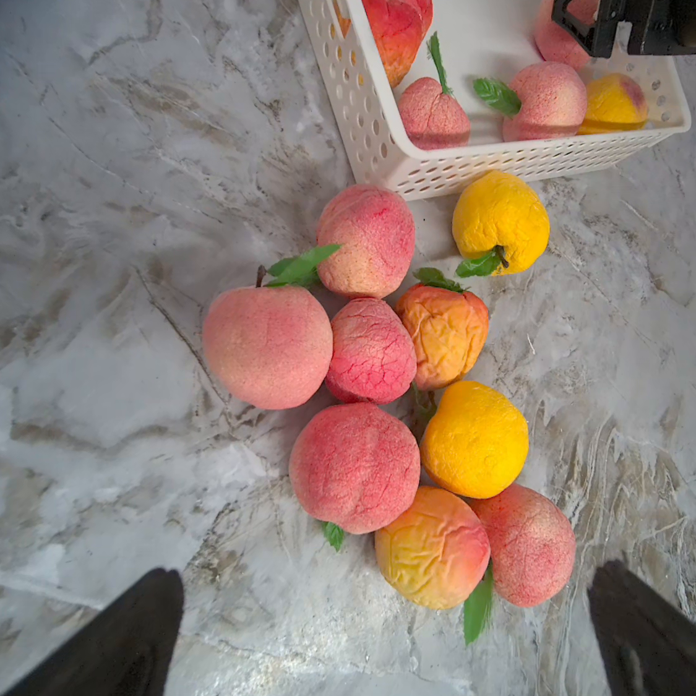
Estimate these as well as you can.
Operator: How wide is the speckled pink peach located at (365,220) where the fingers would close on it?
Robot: 6.0 cm
